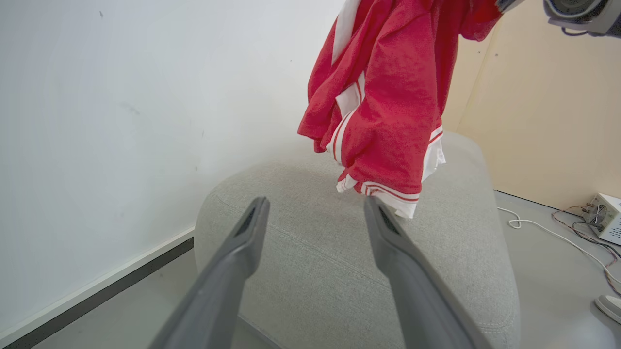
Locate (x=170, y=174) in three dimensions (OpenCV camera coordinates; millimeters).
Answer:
(-357, -26, 598)

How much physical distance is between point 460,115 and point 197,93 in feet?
4.156

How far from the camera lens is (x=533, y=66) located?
1097 millimetres

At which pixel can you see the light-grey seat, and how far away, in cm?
(315, 271), 33.8 cm

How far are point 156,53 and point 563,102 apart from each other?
164.1 centimetres

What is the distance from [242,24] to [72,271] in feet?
2.314

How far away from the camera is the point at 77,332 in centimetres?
47.4

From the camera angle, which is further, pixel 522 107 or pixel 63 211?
pixel 522 107

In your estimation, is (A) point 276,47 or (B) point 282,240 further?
(A) point 276,47

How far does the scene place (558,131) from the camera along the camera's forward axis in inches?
44.68

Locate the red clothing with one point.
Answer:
[384,96]

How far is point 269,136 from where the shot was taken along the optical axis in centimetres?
87.7

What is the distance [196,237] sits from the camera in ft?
1.547

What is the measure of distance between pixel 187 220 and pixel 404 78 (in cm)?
67.7

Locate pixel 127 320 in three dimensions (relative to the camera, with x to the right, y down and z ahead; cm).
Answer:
(-41.8, 31.0, 51.8)

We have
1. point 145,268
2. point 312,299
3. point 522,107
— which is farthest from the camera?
point 522,107

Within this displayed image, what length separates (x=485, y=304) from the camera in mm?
286

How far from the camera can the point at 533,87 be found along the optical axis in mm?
1132

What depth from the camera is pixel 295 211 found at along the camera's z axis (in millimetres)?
397
